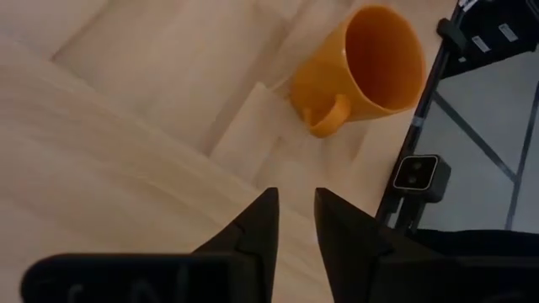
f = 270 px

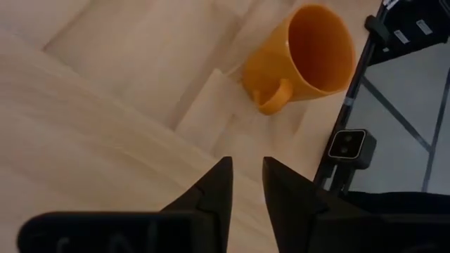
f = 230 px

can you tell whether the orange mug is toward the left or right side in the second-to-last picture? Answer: Right
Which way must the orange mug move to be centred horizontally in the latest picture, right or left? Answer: Left
